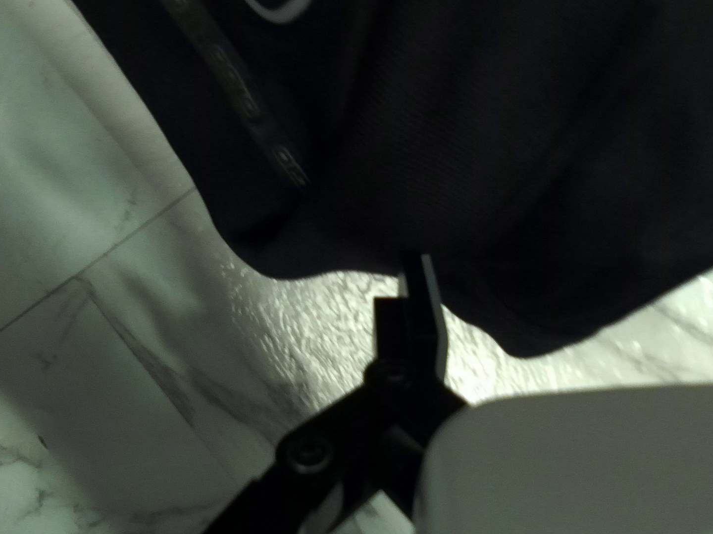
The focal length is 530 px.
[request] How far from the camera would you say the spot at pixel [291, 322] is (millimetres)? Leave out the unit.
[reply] 202
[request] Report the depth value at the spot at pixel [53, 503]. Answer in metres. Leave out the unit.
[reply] 0.253
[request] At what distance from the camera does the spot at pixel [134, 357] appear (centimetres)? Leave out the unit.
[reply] 22.0
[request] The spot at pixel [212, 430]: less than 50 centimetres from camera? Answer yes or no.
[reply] yes
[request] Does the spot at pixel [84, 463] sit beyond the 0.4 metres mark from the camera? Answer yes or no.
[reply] no
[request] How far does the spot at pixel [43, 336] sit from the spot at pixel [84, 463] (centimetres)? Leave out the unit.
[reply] 6.3
